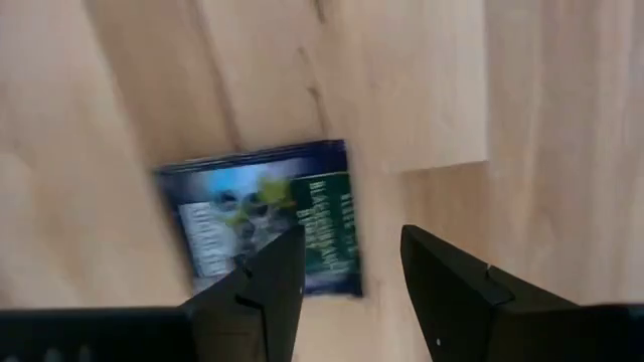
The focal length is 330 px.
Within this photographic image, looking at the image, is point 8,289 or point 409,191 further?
point 8,289

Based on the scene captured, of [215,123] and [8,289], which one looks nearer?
[215,123]

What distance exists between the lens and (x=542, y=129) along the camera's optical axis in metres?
0.12

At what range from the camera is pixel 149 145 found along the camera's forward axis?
0.13 m

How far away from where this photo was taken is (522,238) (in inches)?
5.13

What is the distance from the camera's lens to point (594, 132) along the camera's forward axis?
115 millimetres

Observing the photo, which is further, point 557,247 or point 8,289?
point 8,289

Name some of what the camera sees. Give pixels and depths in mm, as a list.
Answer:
- dark tea sachet (268, 221): 131 mm

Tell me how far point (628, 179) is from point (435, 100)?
78mm

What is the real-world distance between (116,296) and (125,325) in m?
0.16

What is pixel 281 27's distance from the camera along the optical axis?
11.5 centimetres

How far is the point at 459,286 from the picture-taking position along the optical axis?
0.226ft

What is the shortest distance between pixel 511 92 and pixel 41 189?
0.657 feet

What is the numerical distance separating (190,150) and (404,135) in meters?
0.09

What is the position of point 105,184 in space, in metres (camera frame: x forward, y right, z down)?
(0.142, -0.098, 0.001)

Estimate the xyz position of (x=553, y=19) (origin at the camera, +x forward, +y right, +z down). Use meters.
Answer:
(0.106, 0.074, -0.054)

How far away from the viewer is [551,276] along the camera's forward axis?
0.440 ft

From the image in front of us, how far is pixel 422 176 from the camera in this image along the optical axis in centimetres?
12.7
